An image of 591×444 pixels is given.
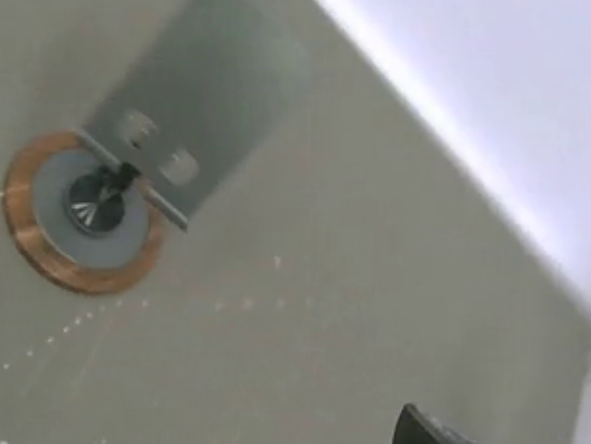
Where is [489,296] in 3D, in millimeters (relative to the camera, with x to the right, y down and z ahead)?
(159, 63, 653)

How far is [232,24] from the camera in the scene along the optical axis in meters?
0.351

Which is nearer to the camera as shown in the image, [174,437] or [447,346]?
[174,437]

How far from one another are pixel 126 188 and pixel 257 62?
0.107 metres

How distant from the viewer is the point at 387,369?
0.535 m

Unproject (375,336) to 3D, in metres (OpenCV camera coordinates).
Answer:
(0.055, 0.081, 0.539)

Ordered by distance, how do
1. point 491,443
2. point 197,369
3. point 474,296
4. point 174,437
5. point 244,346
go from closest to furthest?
point 174,437
point 197,369
point 244,346
point 491,443
point 474,296

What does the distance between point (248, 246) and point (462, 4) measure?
280 millimetres

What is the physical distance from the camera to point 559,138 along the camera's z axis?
0.678 m

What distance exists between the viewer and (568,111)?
2.168ft

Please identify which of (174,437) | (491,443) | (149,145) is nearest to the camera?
(149,145)

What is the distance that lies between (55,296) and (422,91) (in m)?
0.409

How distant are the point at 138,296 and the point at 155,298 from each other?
11 mm

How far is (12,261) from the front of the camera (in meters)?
0.374

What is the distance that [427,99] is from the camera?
69.0 centimetres

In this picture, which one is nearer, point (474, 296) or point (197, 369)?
point (197, 369)

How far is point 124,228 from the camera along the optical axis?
16.42 inches

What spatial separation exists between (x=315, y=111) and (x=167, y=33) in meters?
0.249

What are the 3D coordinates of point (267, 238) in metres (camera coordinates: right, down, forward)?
(-0.019, 0.011, 0.502)

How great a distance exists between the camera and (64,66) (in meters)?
0.444

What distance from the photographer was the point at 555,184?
70.7 centimetres

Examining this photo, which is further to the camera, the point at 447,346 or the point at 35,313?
the point at 447,346

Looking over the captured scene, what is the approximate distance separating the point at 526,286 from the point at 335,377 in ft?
0.883
